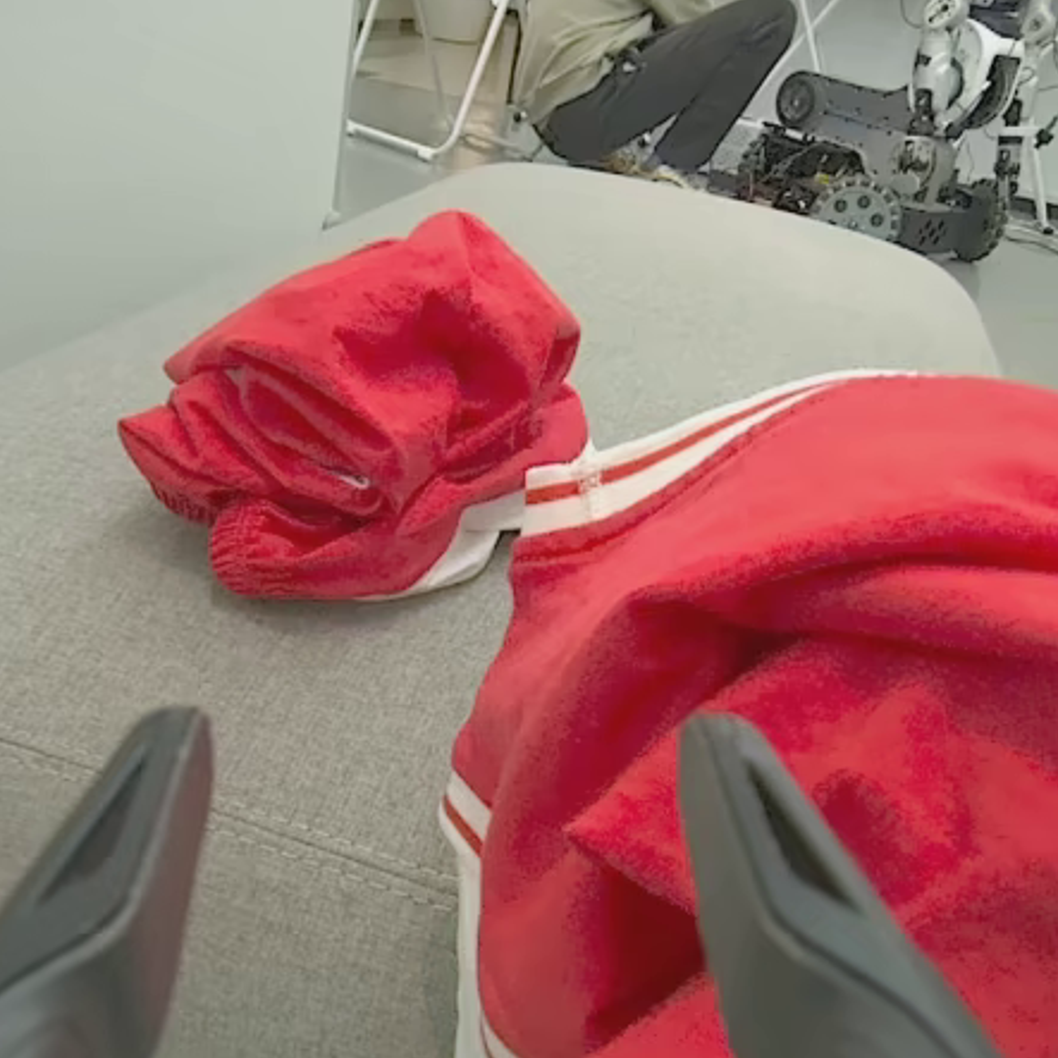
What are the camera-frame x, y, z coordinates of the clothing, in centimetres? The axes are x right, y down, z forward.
(60.6, -134.7, 259.2)
